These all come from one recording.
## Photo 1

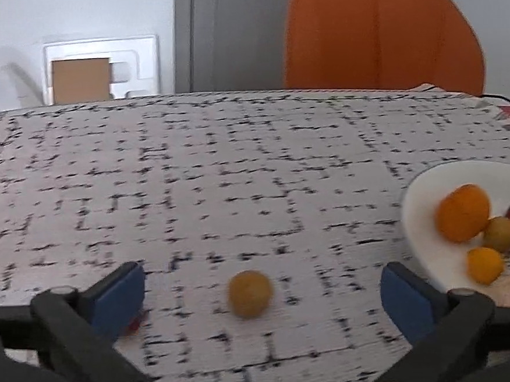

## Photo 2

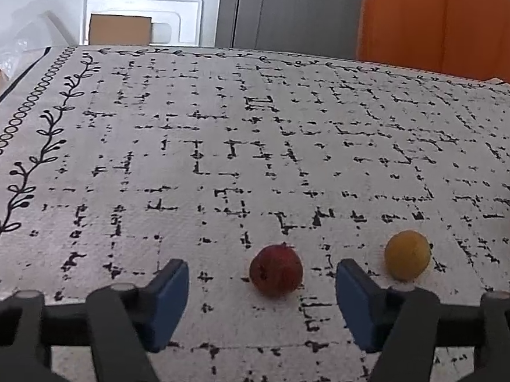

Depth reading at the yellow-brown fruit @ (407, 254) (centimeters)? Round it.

21 cm

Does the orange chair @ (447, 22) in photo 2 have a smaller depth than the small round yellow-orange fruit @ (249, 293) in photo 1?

No

